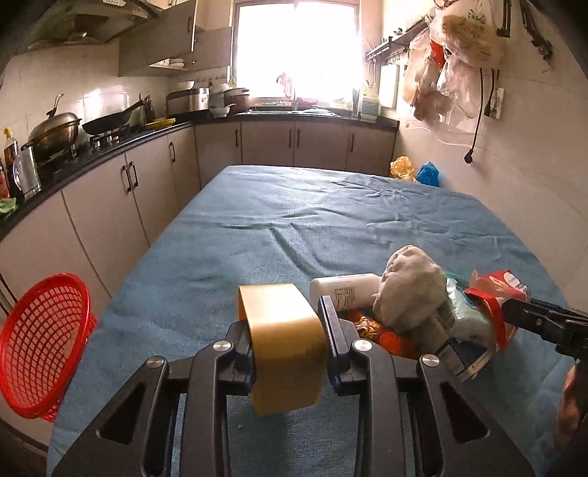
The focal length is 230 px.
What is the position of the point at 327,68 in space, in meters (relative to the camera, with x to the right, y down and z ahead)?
(0.309, -1.542, 1.521)

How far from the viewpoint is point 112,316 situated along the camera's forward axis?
152 millimetres

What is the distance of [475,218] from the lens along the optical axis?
375 mm

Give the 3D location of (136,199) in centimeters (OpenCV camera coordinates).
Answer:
(-75.8, -21.7, 88.8)

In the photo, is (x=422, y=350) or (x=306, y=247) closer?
(x=422, y=350)

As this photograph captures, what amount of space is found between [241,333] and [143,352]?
0.385ft

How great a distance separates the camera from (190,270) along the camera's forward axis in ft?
0.714

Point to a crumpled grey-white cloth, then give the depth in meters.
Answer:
(408, 290), 0.138 meters

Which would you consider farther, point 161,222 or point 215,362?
point 161,222

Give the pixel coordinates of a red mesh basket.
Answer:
(40,349)

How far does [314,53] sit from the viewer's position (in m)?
1.459

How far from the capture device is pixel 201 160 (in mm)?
1505

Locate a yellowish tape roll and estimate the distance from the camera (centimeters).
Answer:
[283,352], 8.1 centimeters

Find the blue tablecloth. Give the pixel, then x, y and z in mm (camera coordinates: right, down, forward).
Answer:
(294, 228), at (2, -21, 297)

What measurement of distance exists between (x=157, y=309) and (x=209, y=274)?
0.212ft

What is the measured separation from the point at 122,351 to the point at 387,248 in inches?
12.06

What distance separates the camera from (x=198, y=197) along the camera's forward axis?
36.1cm

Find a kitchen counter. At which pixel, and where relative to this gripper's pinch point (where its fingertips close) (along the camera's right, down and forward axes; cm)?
[112, 150], offset (-75.3, -42.4, 52.6)

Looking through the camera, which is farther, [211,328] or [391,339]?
[211,328]

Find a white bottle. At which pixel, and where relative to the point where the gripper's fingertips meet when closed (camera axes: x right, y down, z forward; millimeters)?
[346,288], offset (42, 1, 42)

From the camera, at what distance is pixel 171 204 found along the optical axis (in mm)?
1235

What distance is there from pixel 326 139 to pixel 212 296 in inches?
57.01

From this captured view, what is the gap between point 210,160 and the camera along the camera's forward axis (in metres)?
1.509
